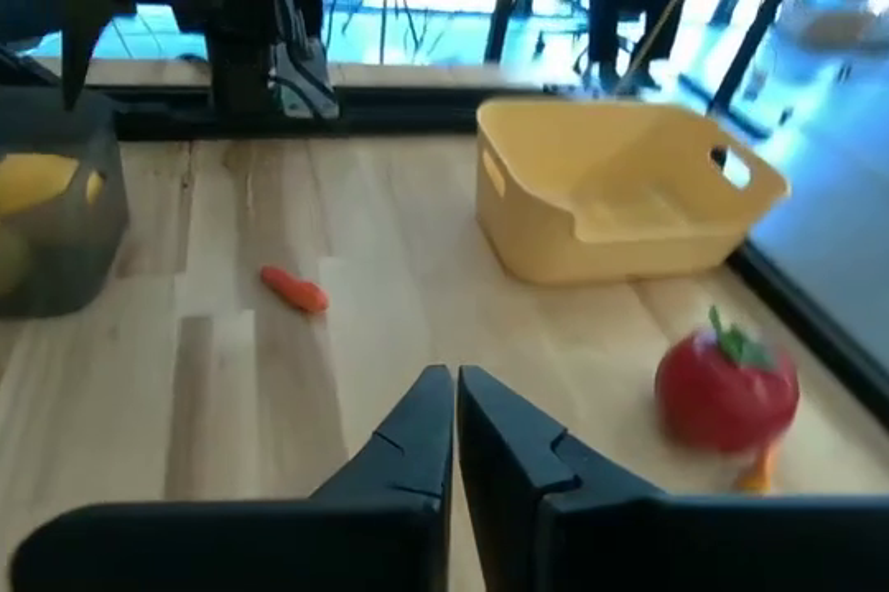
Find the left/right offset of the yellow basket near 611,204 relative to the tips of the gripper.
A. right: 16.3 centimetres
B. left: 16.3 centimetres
A. right: 16.3 centimetres
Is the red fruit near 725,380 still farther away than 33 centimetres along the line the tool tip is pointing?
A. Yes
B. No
B. No
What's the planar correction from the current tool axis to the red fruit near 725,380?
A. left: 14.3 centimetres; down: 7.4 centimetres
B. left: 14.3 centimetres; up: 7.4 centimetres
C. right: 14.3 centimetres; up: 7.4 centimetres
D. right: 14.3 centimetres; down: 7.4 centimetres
D. right: 14.3 centimetres; down: 7.4 centimetres
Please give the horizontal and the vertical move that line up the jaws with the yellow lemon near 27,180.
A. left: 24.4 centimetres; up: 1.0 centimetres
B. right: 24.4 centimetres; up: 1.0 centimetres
A. left: 24.4 centimetres; up: 1.0 centimetres
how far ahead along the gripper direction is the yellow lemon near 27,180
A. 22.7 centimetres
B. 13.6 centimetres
A. 22.7 centimetres
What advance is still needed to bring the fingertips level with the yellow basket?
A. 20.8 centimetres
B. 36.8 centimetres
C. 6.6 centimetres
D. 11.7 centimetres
B. 36.8 centimetres
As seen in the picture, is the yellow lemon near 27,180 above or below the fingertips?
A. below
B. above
B. above
